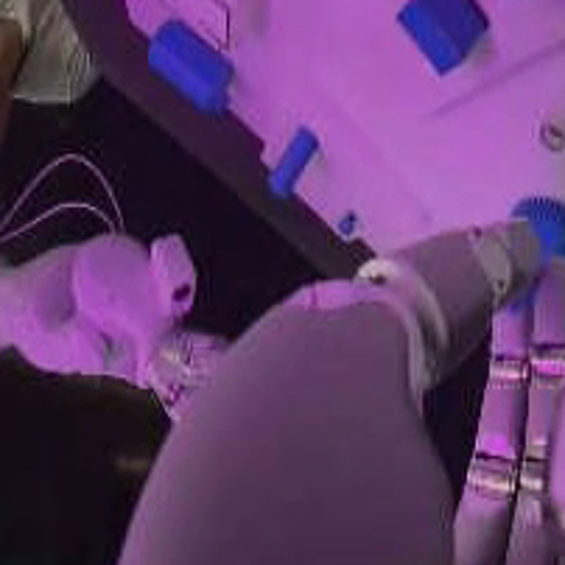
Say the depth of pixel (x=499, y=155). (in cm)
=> Roughly 14.8 centimeters.
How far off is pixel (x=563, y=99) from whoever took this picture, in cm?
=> Roughly 10.1 centimeters.
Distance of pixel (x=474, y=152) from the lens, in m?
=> Roughly 0.160 meters.
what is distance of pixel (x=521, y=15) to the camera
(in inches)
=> Roughly 3.5 inches.
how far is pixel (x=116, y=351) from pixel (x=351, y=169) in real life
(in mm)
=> Roughly 270 millimeters.
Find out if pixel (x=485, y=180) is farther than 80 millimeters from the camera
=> Yes.
